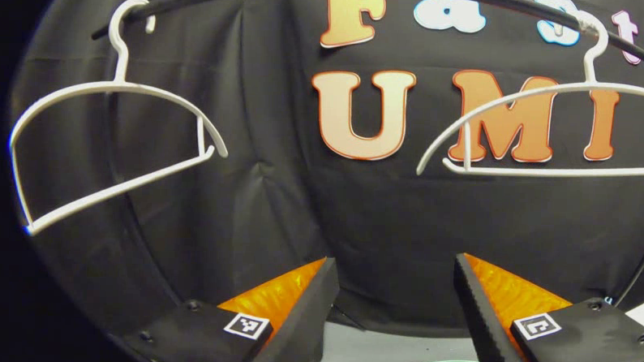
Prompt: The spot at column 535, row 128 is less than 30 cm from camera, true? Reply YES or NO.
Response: NO

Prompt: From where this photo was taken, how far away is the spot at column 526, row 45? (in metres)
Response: 0.484 m

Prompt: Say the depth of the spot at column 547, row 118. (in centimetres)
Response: 52.8 cm

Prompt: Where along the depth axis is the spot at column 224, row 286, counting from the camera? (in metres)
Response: 0.744 m

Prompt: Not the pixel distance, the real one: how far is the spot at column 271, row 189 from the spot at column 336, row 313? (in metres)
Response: 0.720 m

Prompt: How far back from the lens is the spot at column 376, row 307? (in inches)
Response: 38.7 in

